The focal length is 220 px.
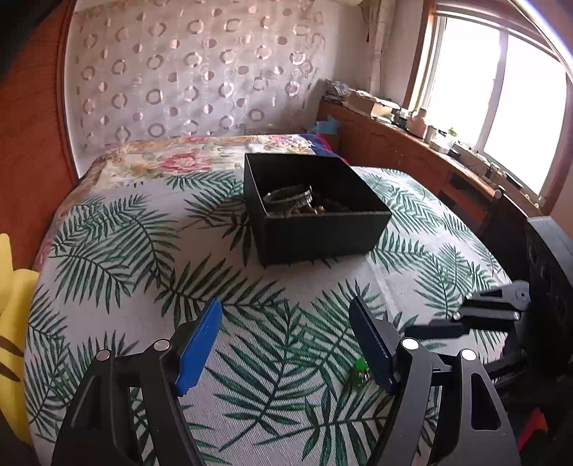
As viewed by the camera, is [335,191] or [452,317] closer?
[452,317]

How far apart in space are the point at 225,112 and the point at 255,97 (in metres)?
0.31

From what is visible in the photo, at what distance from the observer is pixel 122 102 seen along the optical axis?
3.813 feet

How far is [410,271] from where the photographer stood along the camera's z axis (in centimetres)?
22.3

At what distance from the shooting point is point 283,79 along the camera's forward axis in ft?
5.28

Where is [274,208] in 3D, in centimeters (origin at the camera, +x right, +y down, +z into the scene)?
(-1.2, -3.6, 22.4)

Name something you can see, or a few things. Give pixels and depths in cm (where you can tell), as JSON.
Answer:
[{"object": "green stone", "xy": [360, 366], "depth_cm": 13.9}, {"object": "black box", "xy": [315, 212]}, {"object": "silver bangle", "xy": [288, 195]}]

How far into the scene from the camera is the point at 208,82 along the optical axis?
4.641 ft

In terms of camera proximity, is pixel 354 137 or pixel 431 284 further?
pixel 354 137

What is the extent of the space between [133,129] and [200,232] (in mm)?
1961

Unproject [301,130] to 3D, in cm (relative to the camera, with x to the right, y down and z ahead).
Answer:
(15.1, -115.2, 202.4)

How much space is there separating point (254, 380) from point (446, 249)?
1.013ft

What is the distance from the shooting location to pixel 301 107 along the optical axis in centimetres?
186.3

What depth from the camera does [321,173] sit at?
0.909 feet

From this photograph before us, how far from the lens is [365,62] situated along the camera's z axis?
1.52m

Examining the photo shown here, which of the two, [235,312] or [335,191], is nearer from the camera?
[235,312]

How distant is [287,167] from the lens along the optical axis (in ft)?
0.86

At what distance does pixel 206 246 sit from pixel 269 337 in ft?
0.35
